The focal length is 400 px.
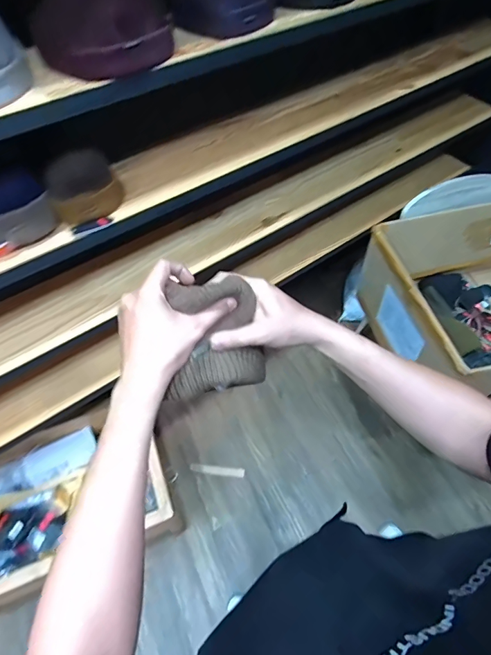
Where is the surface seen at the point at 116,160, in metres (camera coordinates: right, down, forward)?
(-0.330, -0.431, 1.027)

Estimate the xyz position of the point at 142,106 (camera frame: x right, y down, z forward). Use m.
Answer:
(-0.252, -0.543, 0.968)

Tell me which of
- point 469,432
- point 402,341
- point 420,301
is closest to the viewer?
point 469,432

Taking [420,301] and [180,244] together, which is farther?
[180,244]

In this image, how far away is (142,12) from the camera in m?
0.54

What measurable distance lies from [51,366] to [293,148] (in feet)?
3.02

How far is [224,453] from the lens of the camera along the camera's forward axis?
1.58 metres

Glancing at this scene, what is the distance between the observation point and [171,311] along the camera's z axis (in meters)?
0.42

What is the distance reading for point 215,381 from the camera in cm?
45.3

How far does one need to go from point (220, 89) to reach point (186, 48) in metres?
0.42

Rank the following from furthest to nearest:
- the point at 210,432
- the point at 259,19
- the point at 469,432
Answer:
the point at 210,432 → the point at 259,19 → the point at 469,432

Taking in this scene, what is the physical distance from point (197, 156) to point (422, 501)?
1374 mm

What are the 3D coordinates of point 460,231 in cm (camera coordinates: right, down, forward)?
(73.9, -33.0, 133.9)

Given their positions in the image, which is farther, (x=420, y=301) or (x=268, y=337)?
(x=420, y=301)

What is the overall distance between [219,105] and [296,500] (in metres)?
1.31

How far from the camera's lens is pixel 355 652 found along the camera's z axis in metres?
0.23

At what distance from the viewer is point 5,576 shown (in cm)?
119.9

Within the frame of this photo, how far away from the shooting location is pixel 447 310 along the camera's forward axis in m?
1.34

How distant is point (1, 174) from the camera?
0.64m

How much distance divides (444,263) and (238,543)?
125.0 cm

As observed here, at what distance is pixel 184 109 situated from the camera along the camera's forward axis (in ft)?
3.26

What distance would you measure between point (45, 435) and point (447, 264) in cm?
151.9

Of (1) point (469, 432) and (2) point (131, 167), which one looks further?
(2) point (131, 167)
